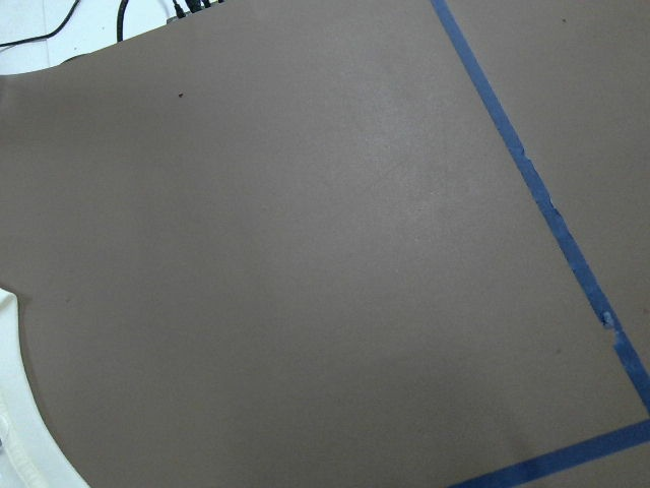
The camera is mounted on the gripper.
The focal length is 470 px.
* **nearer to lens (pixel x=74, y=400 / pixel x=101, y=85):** pixel x=74, y=400
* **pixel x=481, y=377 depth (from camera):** 27.0 centimeters
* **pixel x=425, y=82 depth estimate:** 34.3 centimeters
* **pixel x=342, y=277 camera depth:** 30.3 centimeters
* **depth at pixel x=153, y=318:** 31.5 centimeters
